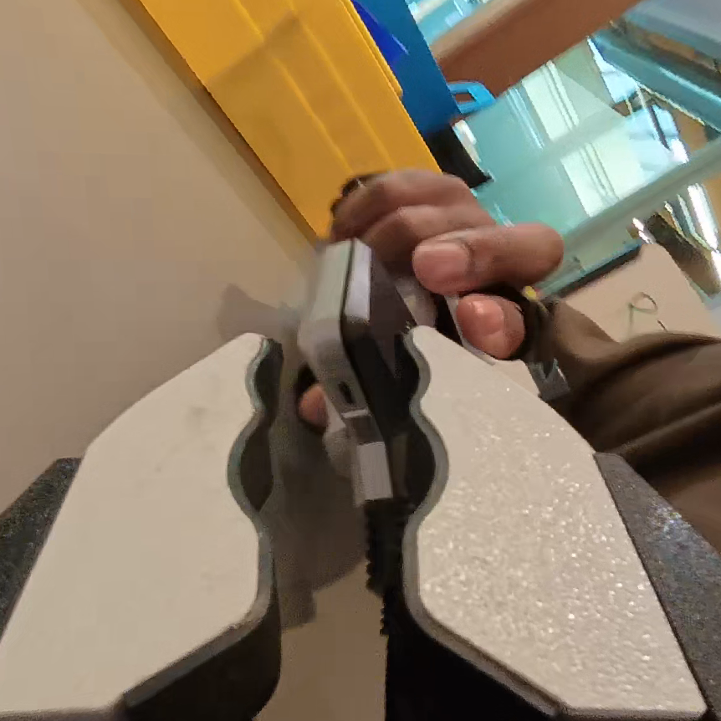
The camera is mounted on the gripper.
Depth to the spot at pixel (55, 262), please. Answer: 21.2 cm
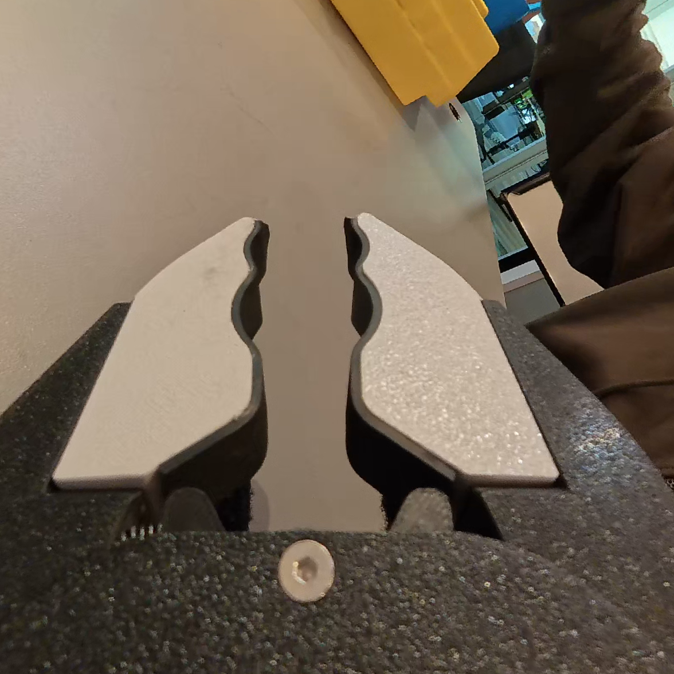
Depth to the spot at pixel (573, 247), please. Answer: 53.5 cm
